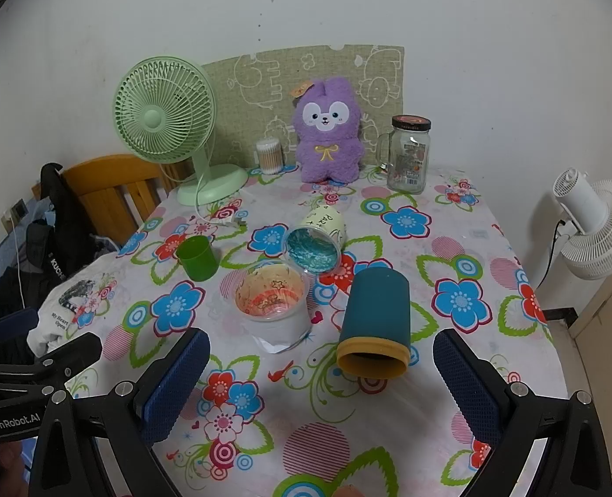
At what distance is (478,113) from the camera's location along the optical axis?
0.469m

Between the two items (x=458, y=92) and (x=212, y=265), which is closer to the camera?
(x=212, y=265)

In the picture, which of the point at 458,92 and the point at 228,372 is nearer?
the point at 228,372

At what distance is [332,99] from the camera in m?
0.477

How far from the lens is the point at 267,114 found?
1.862 feet

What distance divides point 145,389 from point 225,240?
383 millimetres

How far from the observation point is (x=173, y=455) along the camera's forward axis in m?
0.182

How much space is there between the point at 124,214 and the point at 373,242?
2.816 feet

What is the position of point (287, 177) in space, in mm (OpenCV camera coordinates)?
(-41, -158, 587)

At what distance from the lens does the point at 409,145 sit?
16.66 inches

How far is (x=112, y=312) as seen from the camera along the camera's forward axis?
33.2 centimetres

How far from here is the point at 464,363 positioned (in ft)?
0.252

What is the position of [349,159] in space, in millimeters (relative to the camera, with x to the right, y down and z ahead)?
(85, -176, 507)

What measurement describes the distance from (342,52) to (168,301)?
1.852 feet

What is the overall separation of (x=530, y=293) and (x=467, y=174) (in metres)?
0.402

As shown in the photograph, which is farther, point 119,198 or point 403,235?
point 119,198

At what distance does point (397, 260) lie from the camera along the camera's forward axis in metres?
0.353
